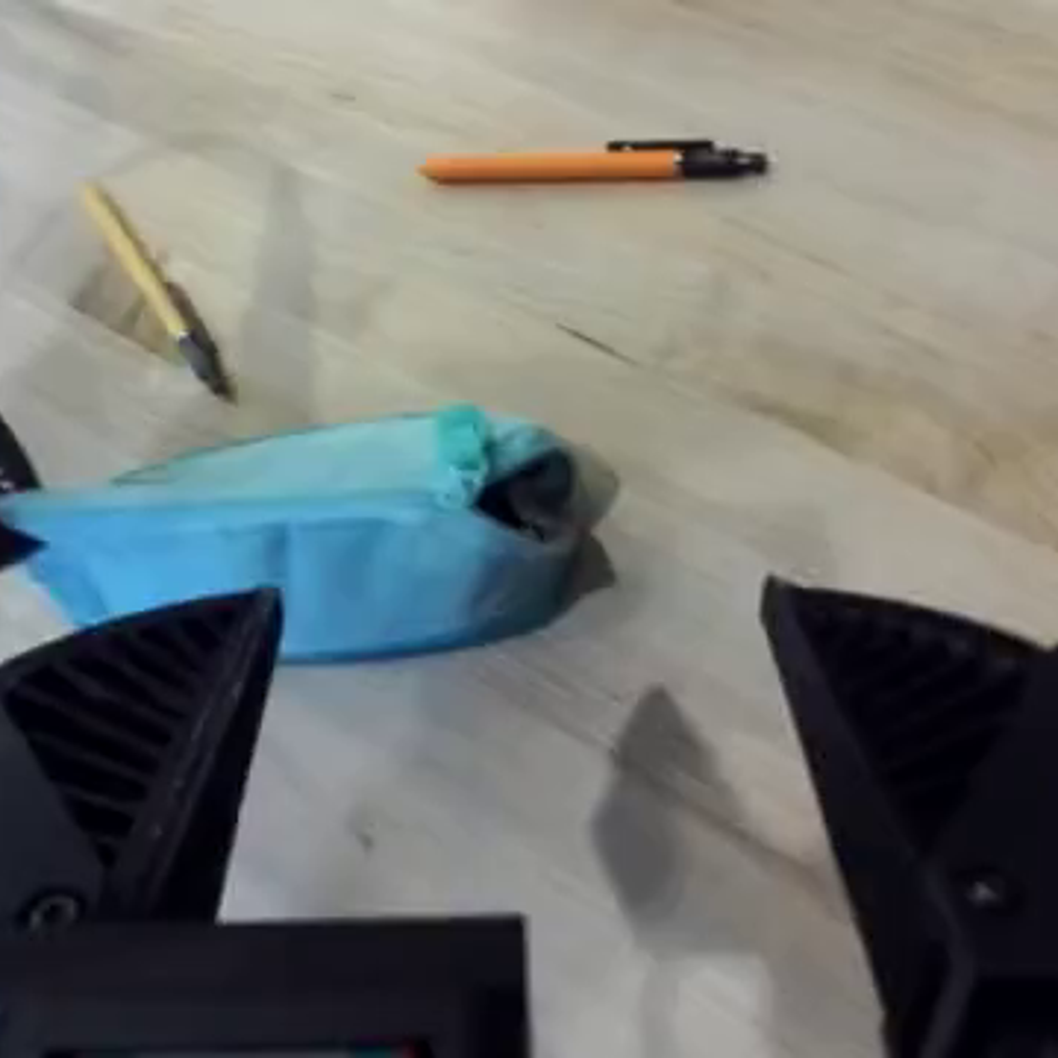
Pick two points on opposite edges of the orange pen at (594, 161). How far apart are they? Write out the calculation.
Real size ≈ 14.5 cm
Edge pixels: (421, 165), (768, 158)
Size in the image = √((768 − 421)² + (165 − 158)²) = 347 px
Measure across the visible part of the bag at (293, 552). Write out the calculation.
Real size ≈ 20.4 cm
Edge pixels: (50, 592), (573, 508)
Size in the image = √((573 − 50)² + (592 − 508)²) = 530 px
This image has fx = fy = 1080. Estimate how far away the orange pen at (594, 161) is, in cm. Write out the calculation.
Distance from the camera = focal length × real size / size in the image = 1080 × 14.5 / 347 = 45.1 cm
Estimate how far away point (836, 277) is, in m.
0.394
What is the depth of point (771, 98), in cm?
42.0
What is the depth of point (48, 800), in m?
0.121
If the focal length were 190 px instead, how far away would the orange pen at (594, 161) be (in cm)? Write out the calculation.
Distance from the camera = focal length × real size / size in the image = 190 × 14.5 / 347 = 7.9 cm
